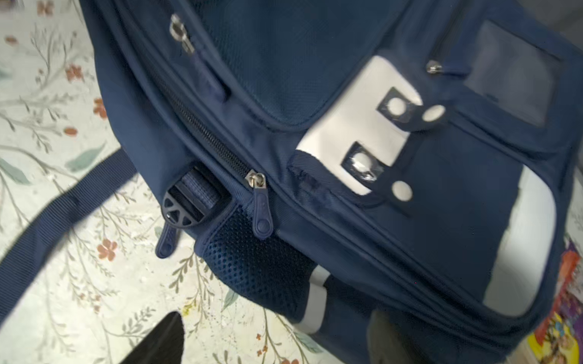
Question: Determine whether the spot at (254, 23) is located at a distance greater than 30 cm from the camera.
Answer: No

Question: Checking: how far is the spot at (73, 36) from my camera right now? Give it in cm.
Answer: 20.1 cm

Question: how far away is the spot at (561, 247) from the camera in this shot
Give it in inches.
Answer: 7.7 in

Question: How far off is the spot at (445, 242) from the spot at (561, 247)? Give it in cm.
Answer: 9.3 cm

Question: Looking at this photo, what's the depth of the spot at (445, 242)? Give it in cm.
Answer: 18.0 cm

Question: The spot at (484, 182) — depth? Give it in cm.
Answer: 20.1 cm

